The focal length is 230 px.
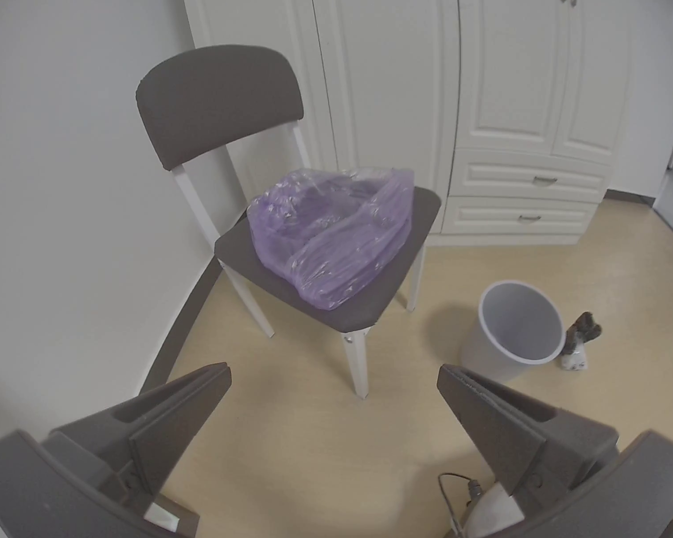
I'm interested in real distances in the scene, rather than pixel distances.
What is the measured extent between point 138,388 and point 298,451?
543mm

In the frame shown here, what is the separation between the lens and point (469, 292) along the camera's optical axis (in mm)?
783

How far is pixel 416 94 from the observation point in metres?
0.548

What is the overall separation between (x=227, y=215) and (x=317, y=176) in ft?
2.668

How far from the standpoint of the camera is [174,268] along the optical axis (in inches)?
30.13

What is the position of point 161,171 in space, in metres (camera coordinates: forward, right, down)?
(0.666, -0.640, -0.350)

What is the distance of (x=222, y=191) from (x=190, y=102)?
0.796 metres

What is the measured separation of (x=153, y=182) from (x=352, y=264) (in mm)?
811

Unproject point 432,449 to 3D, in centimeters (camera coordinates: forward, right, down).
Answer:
(46.9, 24.2, 45.8)

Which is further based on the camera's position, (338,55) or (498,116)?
(498,116)

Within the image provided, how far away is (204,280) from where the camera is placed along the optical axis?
3.008ft

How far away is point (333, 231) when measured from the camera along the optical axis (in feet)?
1.055

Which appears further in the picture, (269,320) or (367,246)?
(269,320)

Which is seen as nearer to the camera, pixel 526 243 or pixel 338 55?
pixel 338 55

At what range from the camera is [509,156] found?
626 mm

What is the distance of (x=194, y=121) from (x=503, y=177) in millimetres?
943

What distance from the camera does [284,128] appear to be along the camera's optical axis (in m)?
0.669

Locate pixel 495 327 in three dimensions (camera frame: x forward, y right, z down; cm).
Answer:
(61.2, 48.6, 18.4)

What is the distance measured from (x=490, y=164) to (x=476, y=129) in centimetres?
13.9

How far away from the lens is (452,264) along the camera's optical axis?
0.895 m

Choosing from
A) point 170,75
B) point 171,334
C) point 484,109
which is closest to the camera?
point 170,75

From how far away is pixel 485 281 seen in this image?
0.805 m

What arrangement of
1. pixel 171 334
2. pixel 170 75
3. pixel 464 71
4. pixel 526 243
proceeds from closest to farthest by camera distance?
pixel 170 75, pixel 464 71, pixel 171 334, pixel 526 243
